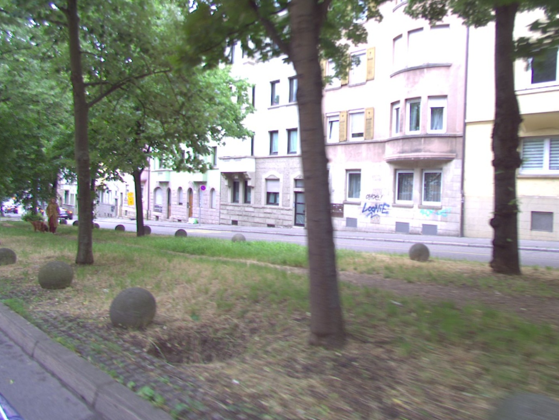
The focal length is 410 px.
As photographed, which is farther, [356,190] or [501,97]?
[356,190]

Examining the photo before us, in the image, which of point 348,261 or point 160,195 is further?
point 160,195

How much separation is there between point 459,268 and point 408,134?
1223 centimetres

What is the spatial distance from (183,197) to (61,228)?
11.6m

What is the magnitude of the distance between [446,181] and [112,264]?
1950cm

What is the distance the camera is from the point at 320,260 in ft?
28.3

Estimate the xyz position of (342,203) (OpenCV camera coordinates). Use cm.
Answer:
(355, -36, 2267)

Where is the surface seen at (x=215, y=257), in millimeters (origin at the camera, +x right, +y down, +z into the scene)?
(-1639, 1201, 10833)

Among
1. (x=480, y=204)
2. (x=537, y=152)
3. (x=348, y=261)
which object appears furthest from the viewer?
(x=480, y=204)

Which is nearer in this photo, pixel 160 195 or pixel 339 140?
pixel 339 140

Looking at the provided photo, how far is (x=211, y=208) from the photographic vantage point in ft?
109

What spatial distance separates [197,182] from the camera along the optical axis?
33.4 metres

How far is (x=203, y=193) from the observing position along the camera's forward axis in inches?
1326

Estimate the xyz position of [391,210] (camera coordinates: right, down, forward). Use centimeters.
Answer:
(571, 3, 2025)

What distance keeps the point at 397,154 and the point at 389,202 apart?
2521 millimetres

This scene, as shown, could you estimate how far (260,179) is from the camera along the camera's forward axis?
91.6 ft

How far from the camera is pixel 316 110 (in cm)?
350

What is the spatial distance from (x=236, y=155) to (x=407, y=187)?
12933 millimetres

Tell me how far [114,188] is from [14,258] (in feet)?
142

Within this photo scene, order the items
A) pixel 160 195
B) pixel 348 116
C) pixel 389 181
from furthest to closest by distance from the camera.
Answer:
1. pixel 160 195
2. pixel 348 116
3. pixel 389 181

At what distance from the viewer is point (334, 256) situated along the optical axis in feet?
32.8

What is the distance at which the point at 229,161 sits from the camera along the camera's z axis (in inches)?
1153

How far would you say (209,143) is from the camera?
32.9ft
